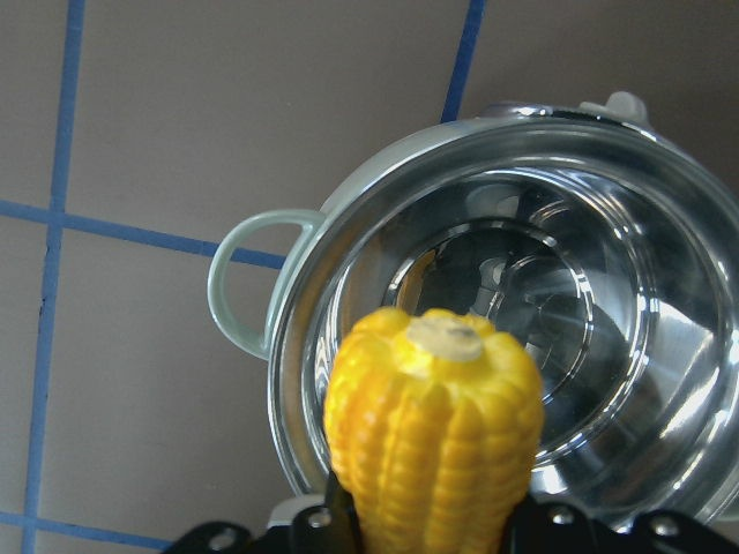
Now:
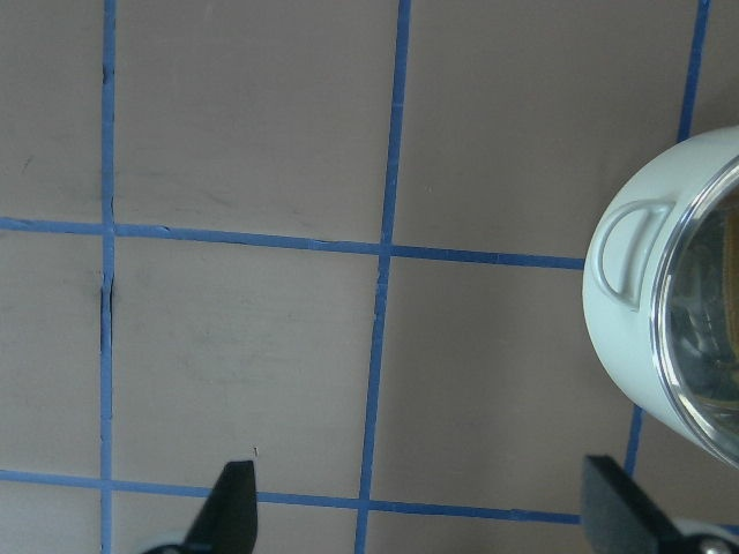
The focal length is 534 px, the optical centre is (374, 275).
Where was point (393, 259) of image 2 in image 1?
[67, 229]
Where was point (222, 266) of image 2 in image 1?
out of view
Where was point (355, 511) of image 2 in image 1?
[22, 526]
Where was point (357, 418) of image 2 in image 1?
[22, 419]
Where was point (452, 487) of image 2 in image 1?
[139, 512]
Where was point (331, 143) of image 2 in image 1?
out of view
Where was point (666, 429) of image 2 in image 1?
hidden
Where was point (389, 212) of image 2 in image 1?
[62, 168]
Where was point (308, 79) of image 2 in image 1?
out of view
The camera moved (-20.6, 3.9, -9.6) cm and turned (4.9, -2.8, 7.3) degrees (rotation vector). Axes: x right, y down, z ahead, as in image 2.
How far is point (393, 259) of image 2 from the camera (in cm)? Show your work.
Match in image 1: (67, 229)
Lens distortion: small
With the camera's turn undone = (67, 229) rotated by (-4.9, 2.8, -7.3) degrees = (101, 312)
Disparity in x = 101 - 393 = -292 px
Pixels from centre = 101 - 374 = -273 px
Depth = (focal length × move right - pixels from centre × move ahead) / disparity = (534 × (-20.6) - (-273) × (-9.6)) / (-292) = (-11000.4 - 2620.8) / (-292) = -13621.2 / (-292) = 46.6 cm
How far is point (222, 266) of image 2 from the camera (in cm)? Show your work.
Match in image 1: out of view, so can't triangulate
Depth ≈ 46.7 cm
